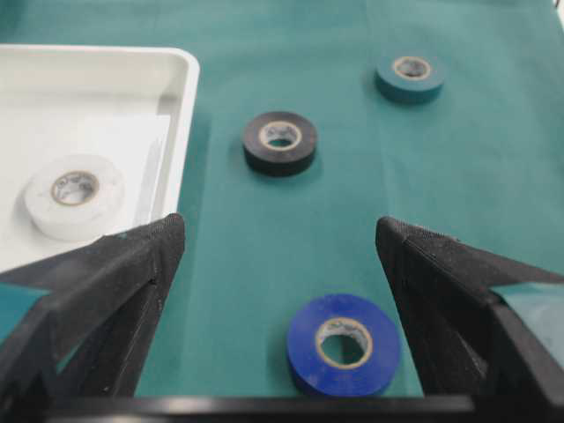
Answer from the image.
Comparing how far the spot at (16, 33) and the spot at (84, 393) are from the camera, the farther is the spot at (16, 33).
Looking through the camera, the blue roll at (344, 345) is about 15.2 inches away.
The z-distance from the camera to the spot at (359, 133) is 20.8 inches.
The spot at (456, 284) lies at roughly 4.3 inches from the camera.
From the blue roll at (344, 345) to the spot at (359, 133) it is 8.7 inches.
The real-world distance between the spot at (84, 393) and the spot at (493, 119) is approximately 20.2 inches.
